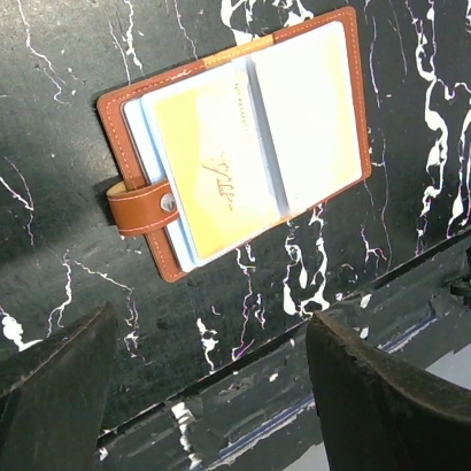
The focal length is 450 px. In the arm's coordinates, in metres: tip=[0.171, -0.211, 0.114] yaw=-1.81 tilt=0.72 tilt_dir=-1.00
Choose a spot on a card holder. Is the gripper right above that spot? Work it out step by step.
Card holder: pixel (147, 202)
Where the gripper would land: (111, 233)
Offset right in the picture ≈ 0.013 m
Offset up in the picture ≈ 0.020 m
Picture right, in the arm's axes = (cos(yaw), sin(yaw)) = (cos(-1.81), sin(-1.81)) = (-0.237, -0.972)
Picture up, in the arm's axes = (-sin(yaw), cos(yaw)) = (0.972, -0.237)
Move = offset right × picture right + offset up × picture up = 0.013 × (-0.237, -0.972) + 0.020 × (0.972, -0.237) = (0.016, -0.017) m
Goal = tip + move = (0.171, -0.211) + (0.016, -0.017) = (0.187, -0.228) m
Distance to move = √(0.016² + (-0.017)²) = 0.023 m
Lined up (within 0.02 m)? 0.023 ≥ 0.02, so no
